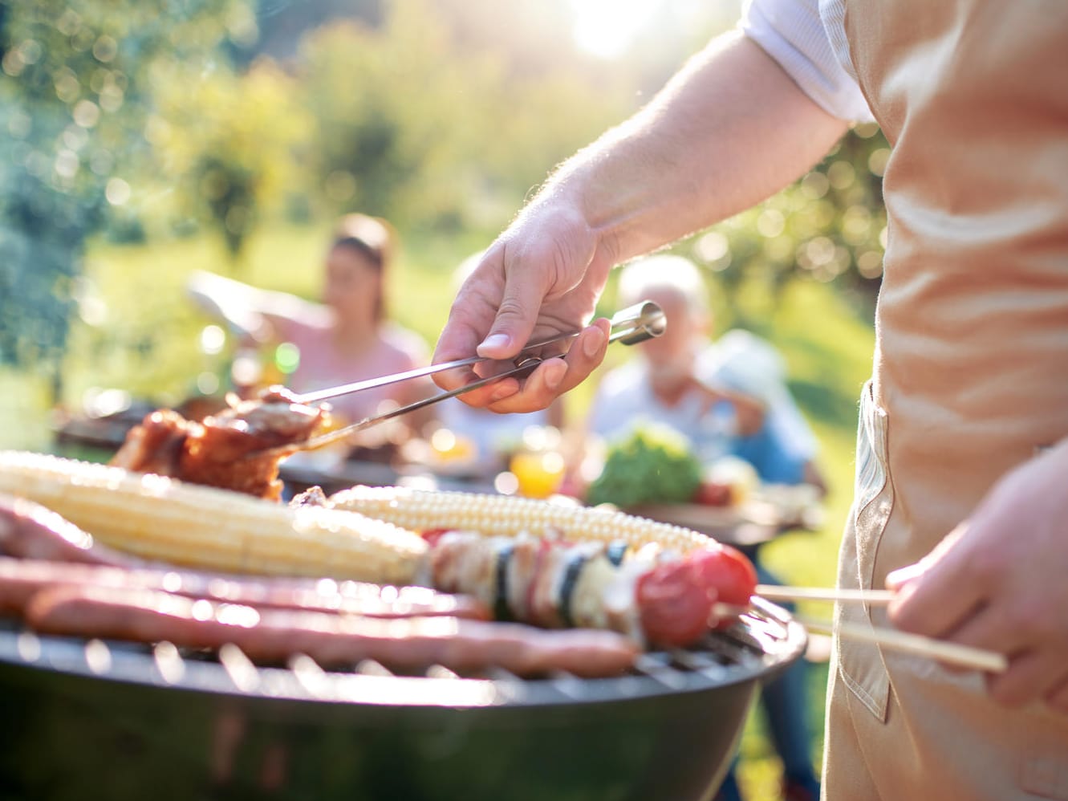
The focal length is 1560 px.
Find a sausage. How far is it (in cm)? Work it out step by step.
Pixel: (326, 632)
Endpoints: (25, 611), (634, 658)
Apparent size = √((634 - 25)² + (658 - 611)²) = 611 px
Actual size ≈ 21.9 cm
Distance from the camera = focal length × actual size / apparent size = 1560 × 21.9 / 611 = 55.9 cm
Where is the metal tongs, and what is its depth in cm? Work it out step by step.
Pixel: (527, 360)
Endpoints: (270, 450), (663, 318)
Apparent size = √((663 - 270)² + (450 - 318)²) = 415 px
Actual size ≈ 23.2 cm
Distance from the camera = focal length × actual size / apparent size = 1560 × 23.2 / 415 = 87.2 cm
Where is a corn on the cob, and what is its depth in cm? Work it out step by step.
Pixel: (511, 517)
Endpoints: (329, 498), (714, 542)
Apparent size = √((714 - 329)² + (542 - 498)²) = 388 px
Actual size ≈ 17.9 cm
Distance from the camera = focal length × actual size / apparent size = 1560 × 17.9 / 388 = 72.0 cm
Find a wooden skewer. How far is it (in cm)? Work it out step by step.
Pixel: (892, 641)
Endpoints: (716, 605), (1005, 662)
Apparent size = √((1005 - 716)² + (662 - 605)²) = 295 px
Actual size ≈ 10.5 cm
Distance from the camera = focal length × actual size / apparent size = 1560 × 10.5 / 295 = 55.5 cm
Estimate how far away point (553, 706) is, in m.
0.53
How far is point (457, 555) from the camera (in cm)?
64.2
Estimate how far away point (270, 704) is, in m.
0.52
